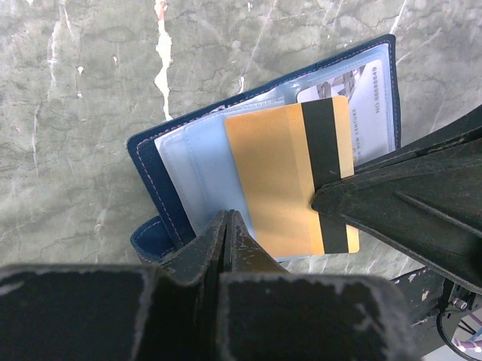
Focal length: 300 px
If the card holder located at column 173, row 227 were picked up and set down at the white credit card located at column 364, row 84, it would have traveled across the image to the right.
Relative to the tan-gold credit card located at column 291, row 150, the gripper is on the left.
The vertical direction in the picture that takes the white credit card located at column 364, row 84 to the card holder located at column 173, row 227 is down.
